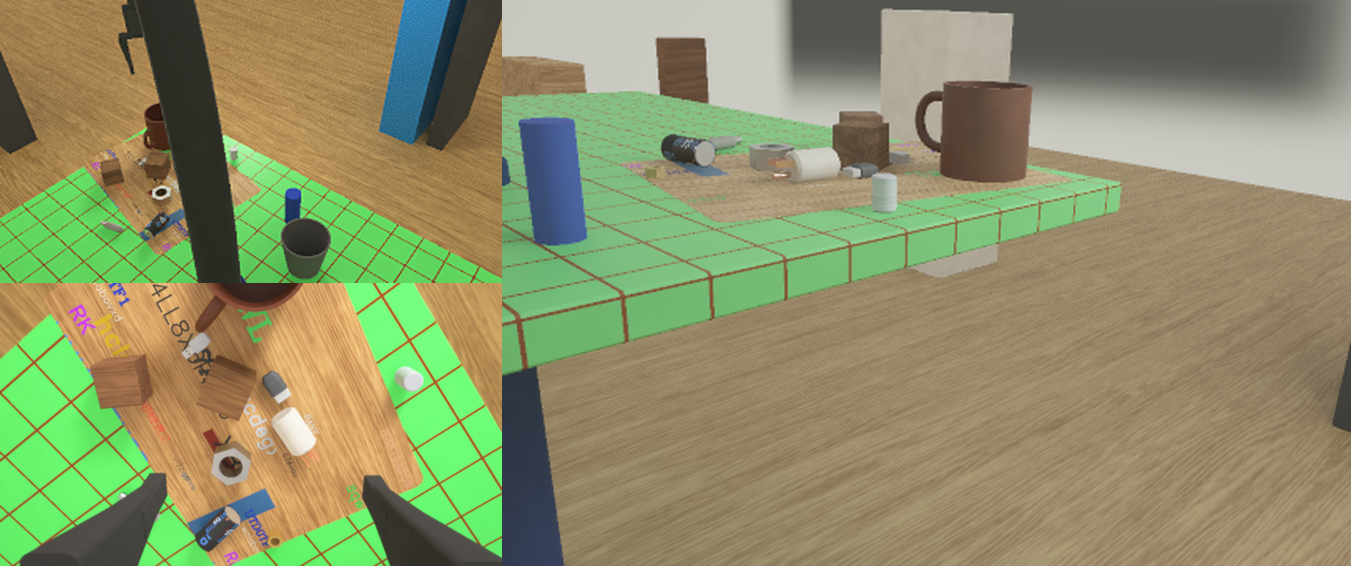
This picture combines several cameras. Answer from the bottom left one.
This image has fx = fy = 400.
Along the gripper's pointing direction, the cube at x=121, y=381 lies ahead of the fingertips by 211 mm.
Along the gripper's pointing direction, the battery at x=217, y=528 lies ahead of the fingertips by 235 mm.
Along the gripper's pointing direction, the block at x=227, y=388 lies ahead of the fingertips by 211 mm.
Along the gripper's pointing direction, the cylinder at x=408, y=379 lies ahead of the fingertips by 229 mm.
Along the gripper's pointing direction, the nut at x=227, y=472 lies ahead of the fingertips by 247 mm.
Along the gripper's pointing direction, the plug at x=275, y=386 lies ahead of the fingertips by 242 mm.
